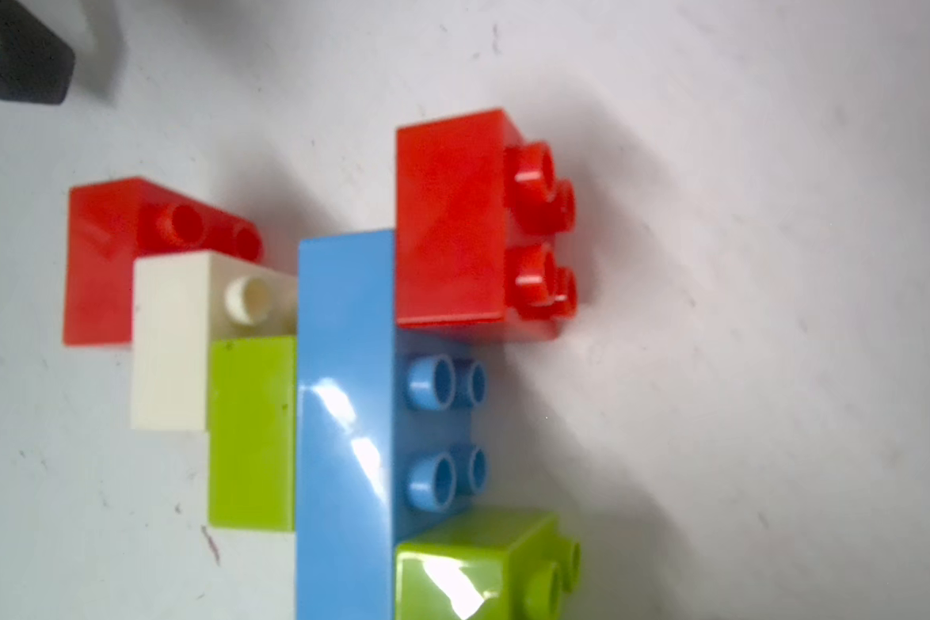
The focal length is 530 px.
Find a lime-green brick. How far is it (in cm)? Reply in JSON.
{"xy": [486, 575], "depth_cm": 8.0}
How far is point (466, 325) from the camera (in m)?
0.087
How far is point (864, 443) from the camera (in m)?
0.092
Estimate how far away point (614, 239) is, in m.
0.104
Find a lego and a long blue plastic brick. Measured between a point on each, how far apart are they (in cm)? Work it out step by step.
Lego: at (132, 218), depth ≈ 10.8 cm
Long blue plastic brick: at (370, 367), depth ≈ 8.8 cm
Difference in the image plane ≈ 6.0 cm
Depth difference = 10.8 − 8.8 = 2.0 cm
Total distance = √(difference in the image plane² + depth difference²) = √(6.0² + 2.0²) = 6.3 cm
